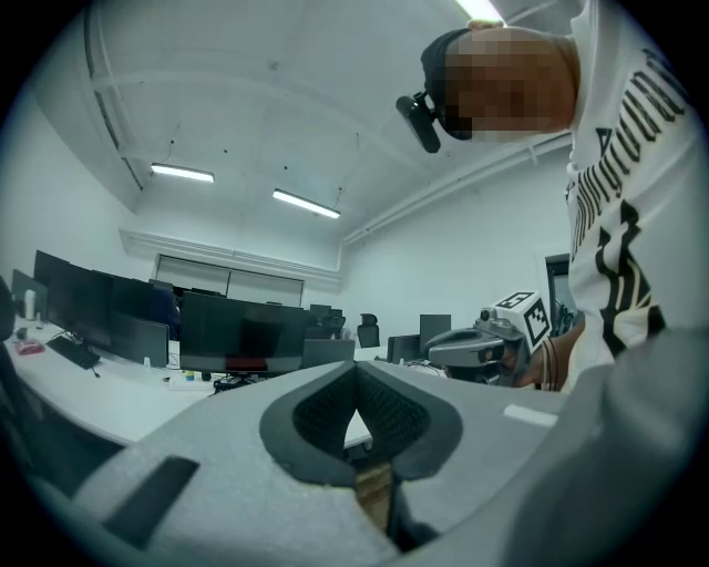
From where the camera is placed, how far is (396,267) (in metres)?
3.069

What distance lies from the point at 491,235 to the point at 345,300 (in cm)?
349.4

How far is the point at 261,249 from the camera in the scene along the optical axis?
11.841 feet

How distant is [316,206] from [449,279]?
2.429m

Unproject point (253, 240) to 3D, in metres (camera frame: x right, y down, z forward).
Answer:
(-2.367, -0.929, 3.504)

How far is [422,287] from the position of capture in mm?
2522

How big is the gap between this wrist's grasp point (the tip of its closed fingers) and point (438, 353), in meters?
0.157

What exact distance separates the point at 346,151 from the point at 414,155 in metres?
1.052

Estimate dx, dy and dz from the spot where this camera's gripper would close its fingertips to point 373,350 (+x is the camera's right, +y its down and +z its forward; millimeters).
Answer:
(211, 743, 1699)

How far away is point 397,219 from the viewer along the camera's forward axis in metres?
3.240

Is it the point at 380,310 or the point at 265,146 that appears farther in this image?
the point at 380,310

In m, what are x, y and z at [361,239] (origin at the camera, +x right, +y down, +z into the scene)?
(0.181, -1.049, 4.205)

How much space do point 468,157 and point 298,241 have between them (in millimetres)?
3915

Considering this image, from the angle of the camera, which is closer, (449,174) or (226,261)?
(449,174)

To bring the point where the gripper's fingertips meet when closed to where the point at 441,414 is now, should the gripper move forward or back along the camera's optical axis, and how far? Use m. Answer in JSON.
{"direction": "back", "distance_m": 0.059}

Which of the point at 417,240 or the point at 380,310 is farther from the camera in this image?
the point at 380,310

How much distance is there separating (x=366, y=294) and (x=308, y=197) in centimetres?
246.3

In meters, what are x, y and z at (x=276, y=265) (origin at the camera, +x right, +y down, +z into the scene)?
(-1.762, -0.347, 3.561)

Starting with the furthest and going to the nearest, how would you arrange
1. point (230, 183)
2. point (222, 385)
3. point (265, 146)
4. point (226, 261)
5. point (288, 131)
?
1. point (226, 261)
2. point (230, 183)
3. point (265, 146)
4. point (288, 131)
5. point (222, 385)

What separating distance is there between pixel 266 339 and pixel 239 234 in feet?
11.956

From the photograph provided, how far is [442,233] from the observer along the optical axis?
7.672ft

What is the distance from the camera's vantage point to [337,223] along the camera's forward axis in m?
4.244

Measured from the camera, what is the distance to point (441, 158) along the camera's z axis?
2035 mm

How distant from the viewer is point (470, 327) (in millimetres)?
1798

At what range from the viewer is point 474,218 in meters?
1.918

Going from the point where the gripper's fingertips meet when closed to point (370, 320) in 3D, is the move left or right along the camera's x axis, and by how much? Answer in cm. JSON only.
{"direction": "right", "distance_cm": 22.5}

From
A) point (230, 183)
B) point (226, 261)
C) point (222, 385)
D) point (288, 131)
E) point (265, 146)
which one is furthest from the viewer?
point (226, 261)
